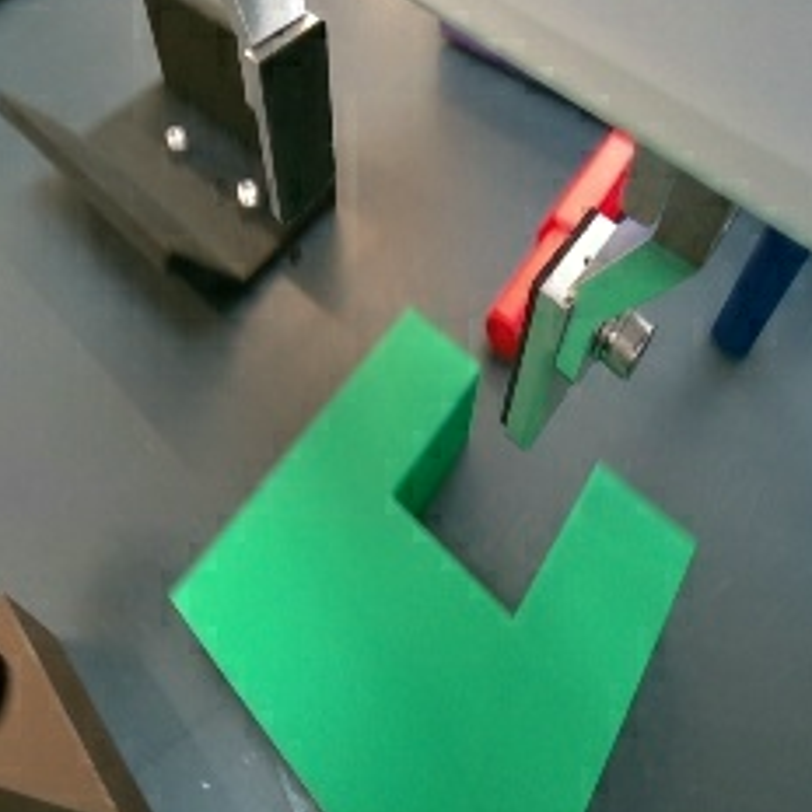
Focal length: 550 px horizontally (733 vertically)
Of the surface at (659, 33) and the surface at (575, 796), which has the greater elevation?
The surface at (659, 33)
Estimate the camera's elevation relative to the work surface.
166 mm
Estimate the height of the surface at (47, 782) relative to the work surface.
30 mm
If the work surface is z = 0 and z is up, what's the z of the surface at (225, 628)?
29 mm
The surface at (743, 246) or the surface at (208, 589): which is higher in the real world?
The surface at (208, 589)
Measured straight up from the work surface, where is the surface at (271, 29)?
91 mm
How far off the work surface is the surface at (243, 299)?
0 mm
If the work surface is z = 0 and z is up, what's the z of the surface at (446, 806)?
30 mm
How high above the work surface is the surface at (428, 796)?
30 mm
